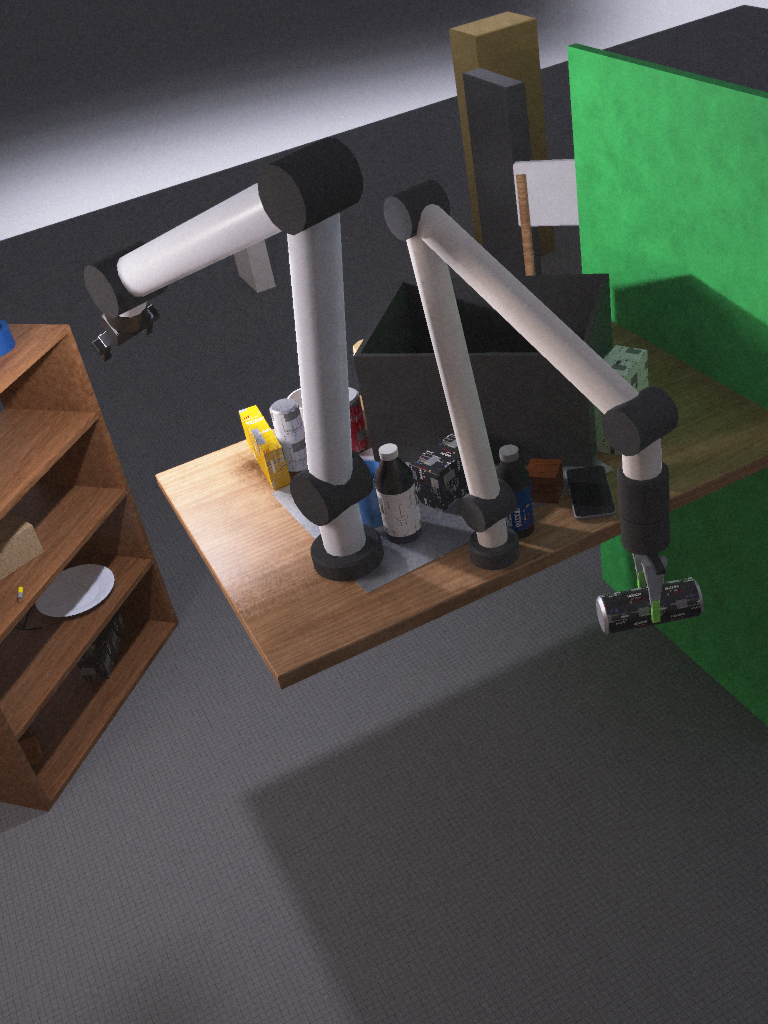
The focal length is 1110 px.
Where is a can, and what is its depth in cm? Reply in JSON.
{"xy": [639, 606], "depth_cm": 146.5}
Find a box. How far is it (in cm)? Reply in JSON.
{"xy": [440, 475], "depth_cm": 184.2}
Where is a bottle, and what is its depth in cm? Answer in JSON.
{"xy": [397, 497], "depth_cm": 177.1}
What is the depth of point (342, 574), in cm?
176.0
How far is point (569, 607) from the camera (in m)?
2.797
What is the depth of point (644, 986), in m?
1.968
